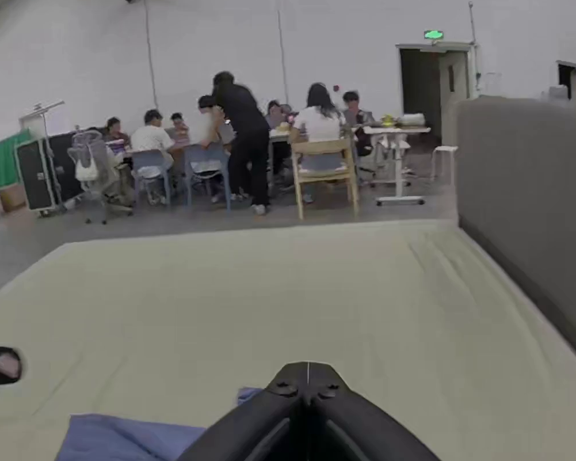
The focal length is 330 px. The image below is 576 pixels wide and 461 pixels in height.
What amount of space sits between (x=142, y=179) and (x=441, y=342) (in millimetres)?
3713

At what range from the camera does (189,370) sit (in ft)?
2.105

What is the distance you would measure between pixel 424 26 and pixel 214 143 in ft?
15.153

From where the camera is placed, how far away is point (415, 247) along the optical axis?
1.074m

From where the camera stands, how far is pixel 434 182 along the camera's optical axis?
3932 millimetres

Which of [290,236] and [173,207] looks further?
[173,207]

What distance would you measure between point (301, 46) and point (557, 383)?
597.2cm

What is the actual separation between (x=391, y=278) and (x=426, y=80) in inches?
254.94

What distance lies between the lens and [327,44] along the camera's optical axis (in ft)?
16.992

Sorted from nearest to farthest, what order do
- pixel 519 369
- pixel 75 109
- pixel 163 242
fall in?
pixel 519 369 < pixel 163 242 < pixel 75 109

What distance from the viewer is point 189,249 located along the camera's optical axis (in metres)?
1.279

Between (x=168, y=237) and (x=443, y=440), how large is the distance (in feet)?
4.401

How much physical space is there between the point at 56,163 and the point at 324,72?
4.831 metres

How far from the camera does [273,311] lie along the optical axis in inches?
32.35

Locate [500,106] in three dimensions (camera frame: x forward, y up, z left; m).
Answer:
(0.780, 0.367, -0.616)

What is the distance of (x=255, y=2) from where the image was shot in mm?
4971

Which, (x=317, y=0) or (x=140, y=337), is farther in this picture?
(x=317, y=0)

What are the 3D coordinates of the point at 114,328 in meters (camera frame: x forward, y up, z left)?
(0.800, -0.266, 0.481)

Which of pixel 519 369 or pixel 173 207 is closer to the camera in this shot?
pixel 519 369

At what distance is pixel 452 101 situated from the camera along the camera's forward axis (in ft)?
18.904

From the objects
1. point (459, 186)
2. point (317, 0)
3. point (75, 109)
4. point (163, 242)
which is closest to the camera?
point (459, 186)

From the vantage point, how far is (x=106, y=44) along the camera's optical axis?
5.342 metres

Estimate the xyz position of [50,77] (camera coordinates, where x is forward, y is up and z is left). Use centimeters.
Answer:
(560.6, 340.6, 538.1)
